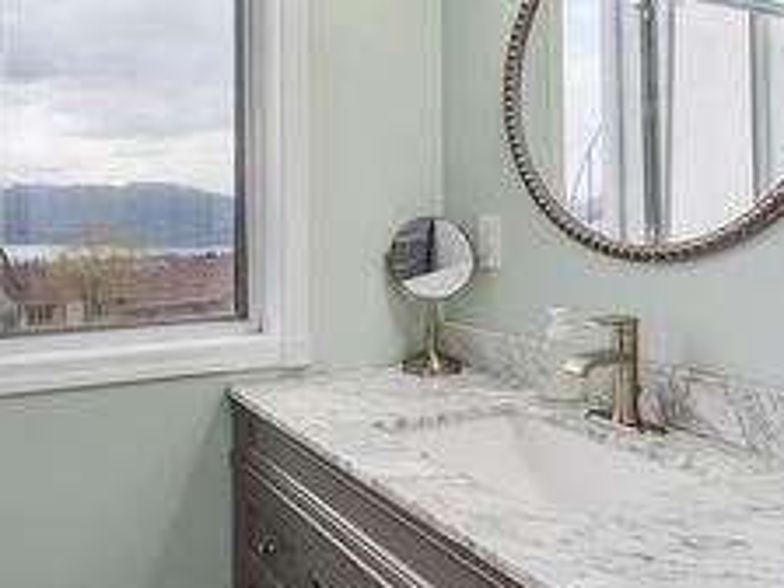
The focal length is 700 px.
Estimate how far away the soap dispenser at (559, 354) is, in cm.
137.9
